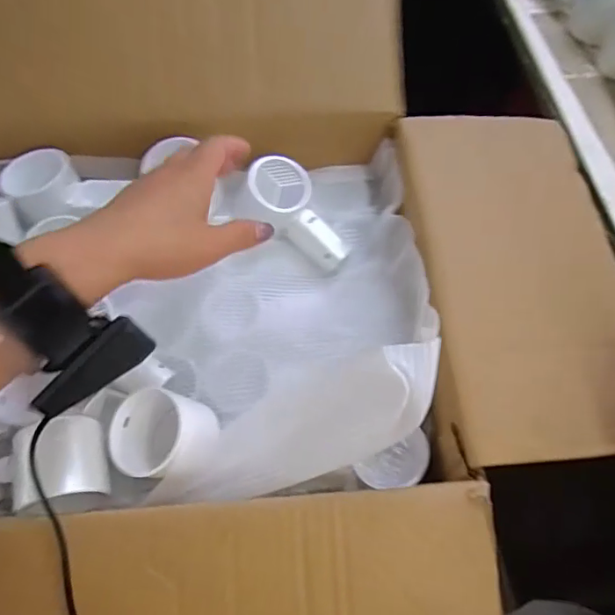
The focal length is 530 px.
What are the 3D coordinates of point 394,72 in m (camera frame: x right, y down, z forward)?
(0.078, -0.212, 0.478)

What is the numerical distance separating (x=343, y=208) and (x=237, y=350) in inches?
6.91

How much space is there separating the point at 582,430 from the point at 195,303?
31.4cm

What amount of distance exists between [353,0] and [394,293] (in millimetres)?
266

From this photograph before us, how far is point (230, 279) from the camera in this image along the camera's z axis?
47.6cm

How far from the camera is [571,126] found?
1.686 feet

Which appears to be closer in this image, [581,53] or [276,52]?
[276,52]

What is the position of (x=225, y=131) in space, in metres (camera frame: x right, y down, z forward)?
(-0.076, -0.163, 0.491)

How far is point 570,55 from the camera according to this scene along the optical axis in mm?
561

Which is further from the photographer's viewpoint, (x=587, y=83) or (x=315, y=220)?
(x=587, y=83)

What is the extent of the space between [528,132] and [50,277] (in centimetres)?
39.5

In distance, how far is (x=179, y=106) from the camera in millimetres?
480

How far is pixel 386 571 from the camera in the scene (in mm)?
322

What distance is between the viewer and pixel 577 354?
0.387m

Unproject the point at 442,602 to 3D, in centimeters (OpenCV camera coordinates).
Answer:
(8.1, 17.7, 31.9)

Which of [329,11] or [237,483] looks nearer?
[237,483]

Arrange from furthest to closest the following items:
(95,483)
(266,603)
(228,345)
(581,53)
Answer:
1. (581,53)
2. (228,345)
3. (95,483)
4. (266,603)

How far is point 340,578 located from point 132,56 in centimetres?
45.3

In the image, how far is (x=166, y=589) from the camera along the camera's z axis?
0.314 metres

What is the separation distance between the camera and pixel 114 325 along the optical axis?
303 mm

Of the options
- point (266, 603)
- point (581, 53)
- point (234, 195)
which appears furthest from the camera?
point (581, 53)

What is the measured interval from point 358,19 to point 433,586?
0.455 m

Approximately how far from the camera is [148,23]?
0.467 meters
